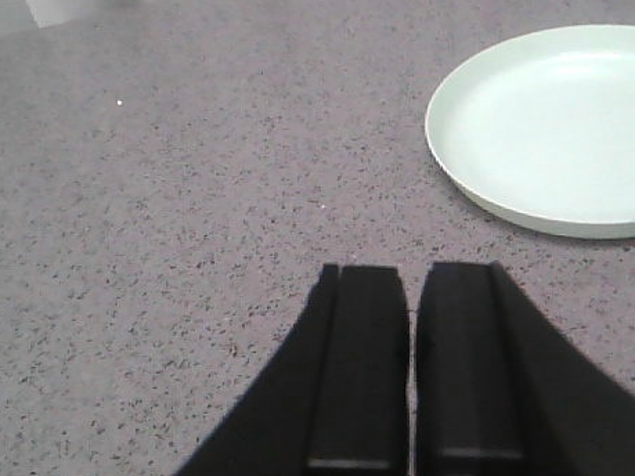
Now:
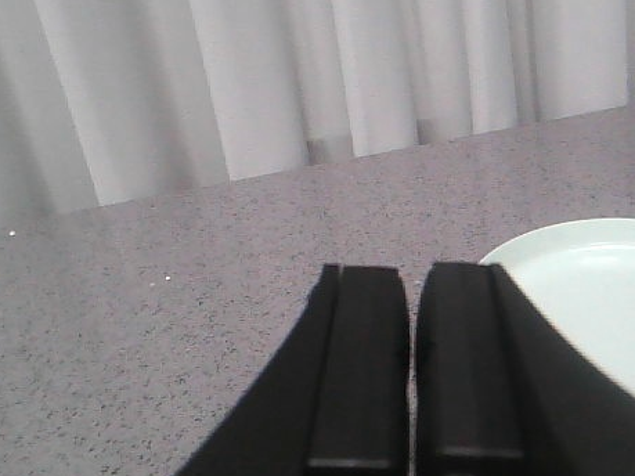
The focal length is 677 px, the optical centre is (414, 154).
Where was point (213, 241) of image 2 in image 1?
[165, 63]
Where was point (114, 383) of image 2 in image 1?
[74, 212]
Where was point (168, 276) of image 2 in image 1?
[119, 100]
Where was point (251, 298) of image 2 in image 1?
[209, 121]
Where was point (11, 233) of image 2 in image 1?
out of view
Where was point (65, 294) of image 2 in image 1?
[12, 122]
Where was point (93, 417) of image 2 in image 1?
[56, 245]
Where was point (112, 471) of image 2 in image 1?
[81, 296]
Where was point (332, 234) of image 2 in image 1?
[292, 52]
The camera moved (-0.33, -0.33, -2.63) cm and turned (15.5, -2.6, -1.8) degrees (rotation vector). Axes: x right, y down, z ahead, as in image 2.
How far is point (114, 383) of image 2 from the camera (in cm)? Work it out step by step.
In image 1: (74, 212)
Lens distortion: small
Corrected for the turn = (74, 212) rotated by (-15.5, 2.6, 1.8) degrees = (88, 391)
Disparity in x = 88 - 114 = -26 px
Pixels from centre = 88 - 414 = -326 px
Depth = (focal length × move right - pixels from centre × move ahead) / disparity = (677 × (-0.33) - (-326) × (-2.63)) / (-26) = (-223.41 - 857.38) / (-26) = -1080.79 / (-26) = 41.6 cm
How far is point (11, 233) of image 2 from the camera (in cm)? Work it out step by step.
In image 1: out of view, so can't triangulate
Depth by eye ≈ 65.4 cm
